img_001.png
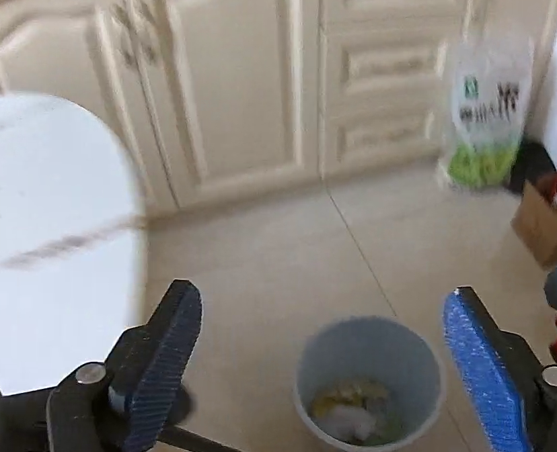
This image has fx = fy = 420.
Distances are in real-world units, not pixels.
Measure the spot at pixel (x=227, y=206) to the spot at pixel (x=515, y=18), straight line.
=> approximately 41.8 in
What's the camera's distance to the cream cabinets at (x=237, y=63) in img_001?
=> approximately 35.4 in
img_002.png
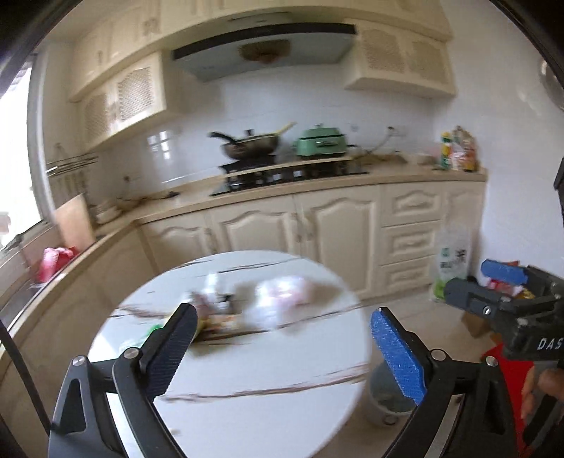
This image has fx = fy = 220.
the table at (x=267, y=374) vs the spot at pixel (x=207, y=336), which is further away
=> the spot at pixel (x=207, y=336)
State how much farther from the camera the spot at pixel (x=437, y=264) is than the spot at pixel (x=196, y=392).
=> approximately 35.8 in
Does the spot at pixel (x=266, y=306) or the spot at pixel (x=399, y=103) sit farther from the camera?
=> the spot at pixel (x=399, y=103)
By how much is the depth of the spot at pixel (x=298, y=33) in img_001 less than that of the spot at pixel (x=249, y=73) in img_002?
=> 9.9 in
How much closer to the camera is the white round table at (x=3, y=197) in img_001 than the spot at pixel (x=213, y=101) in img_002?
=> 35.7 in
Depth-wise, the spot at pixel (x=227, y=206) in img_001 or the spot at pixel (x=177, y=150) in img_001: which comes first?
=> the spot at pixel (x=177, y=150) in img_001
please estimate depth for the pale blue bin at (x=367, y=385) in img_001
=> approximately 31.9 in
